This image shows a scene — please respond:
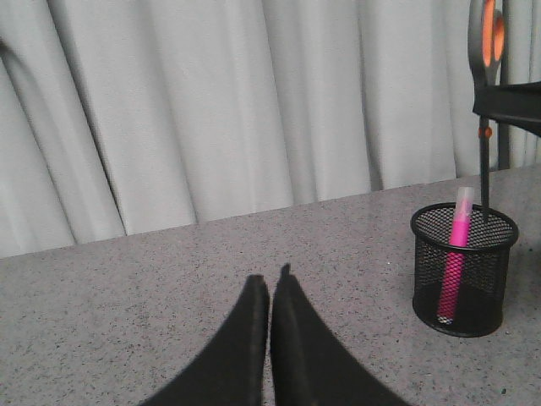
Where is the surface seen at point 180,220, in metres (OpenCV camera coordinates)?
(-0.141, 0.053, 0.647)

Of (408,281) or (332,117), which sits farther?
(332,117)

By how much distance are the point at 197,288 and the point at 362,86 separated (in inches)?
15.58

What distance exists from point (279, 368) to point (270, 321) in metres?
0.016

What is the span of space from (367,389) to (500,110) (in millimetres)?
320

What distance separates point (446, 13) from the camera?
2.098ft

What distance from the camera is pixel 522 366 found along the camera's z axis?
0.349m

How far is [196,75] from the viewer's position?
0.598 m

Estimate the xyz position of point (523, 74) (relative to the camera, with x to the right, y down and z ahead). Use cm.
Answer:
(40.8, -18.1, 68.0)

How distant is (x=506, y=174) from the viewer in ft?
2.296

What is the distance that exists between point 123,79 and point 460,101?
0.533 meters

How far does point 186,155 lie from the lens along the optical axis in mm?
638

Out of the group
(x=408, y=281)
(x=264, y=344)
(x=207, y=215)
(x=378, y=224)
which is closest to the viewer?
(x=264, y=344)

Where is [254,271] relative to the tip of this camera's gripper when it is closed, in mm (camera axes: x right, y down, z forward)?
(-20, 73, 403)

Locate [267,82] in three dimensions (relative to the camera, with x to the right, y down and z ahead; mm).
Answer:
(-5, -146, 587)

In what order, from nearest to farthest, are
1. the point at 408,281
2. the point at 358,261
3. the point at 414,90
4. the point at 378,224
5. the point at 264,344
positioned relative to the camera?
1. the point at 264,344
2. the point at 408,281
3. the point at 358,261
4. the point at 378,224
5. the point at 414,90

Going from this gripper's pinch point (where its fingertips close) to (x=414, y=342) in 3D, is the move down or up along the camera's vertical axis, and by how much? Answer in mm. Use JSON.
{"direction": "down", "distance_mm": 110}

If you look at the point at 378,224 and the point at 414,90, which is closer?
the point at 378,224

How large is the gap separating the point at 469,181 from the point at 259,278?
673mm

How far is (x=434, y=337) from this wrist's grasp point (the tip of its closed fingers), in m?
0.329

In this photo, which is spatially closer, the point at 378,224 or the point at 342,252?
the point at 342,252

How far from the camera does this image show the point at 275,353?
0.320 ft

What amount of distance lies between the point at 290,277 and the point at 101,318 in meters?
0.422

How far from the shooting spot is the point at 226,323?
0.278ft

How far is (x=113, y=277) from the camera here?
21.13 inches

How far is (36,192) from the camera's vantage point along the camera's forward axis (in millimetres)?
583

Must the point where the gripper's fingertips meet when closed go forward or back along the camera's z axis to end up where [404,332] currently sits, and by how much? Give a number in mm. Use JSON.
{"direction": "forward", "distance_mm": 281}
